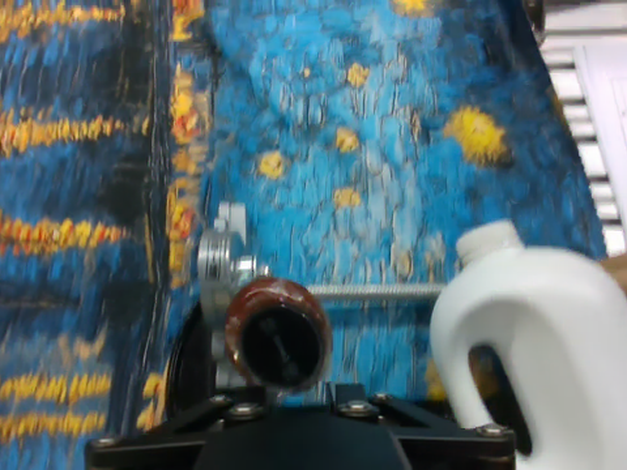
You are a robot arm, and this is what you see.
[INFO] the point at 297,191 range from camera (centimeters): 52.2
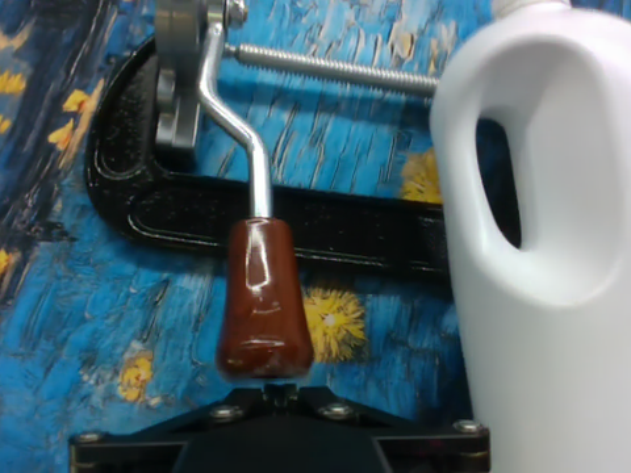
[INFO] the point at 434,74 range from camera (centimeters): 41.0
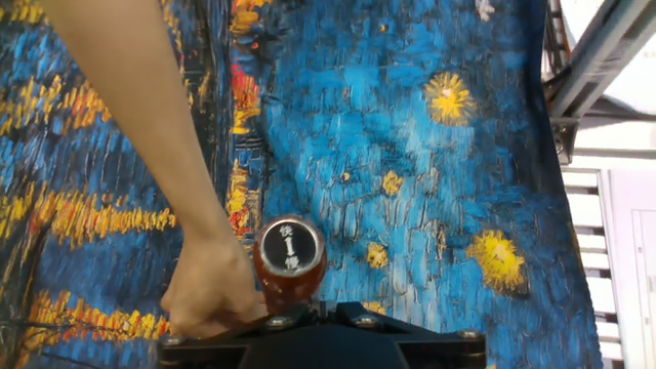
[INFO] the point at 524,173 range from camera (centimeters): 47.0
